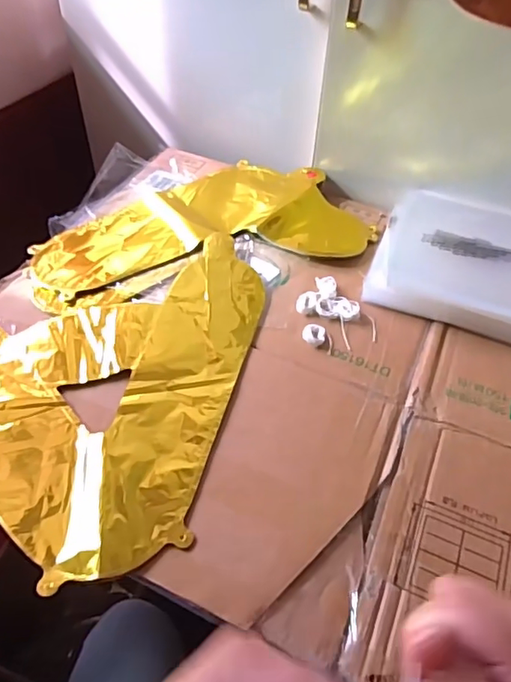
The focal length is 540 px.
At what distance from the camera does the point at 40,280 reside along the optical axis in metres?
0.646

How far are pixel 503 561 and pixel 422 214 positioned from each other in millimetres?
448

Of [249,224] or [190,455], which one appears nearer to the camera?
[190,455]

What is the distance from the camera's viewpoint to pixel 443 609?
22.9cm

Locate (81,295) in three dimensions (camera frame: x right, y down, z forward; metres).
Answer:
(-0.202, -0.053, 0.627)

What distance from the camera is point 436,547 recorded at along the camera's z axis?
0.455 metres

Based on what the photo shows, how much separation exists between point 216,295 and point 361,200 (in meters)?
0.298

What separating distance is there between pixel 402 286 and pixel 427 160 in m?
0.206

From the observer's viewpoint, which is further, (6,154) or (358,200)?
(6,154)

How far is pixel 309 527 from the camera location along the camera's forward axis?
1.501ft

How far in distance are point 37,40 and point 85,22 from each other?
0.222 m

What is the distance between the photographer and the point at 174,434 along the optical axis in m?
0.505

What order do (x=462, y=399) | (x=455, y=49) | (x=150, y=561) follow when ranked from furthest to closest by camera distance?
(x=455, y=49) > (x=462, y=399) > (x=150, y=561)

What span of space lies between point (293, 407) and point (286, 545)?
0.134m

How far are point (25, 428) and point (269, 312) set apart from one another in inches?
11.07

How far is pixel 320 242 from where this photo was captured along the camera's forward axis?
708 mm

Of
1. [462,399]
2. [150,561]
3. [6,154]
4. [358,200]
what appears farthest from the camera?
[6,154]

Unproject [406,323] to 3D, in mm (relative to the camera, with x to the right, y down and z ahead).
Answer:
(175, -20, 624)

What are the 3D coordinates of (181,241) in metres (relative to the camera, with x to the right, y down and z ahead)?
(-0.095, -0.128, 0.693)

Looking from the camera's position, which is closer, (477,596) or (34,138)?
(477,596)

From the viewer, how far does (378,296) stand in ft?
2.076

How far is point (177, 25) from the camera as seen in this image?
2.663 ft

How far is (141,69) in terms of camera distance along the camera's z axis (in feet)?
2.859
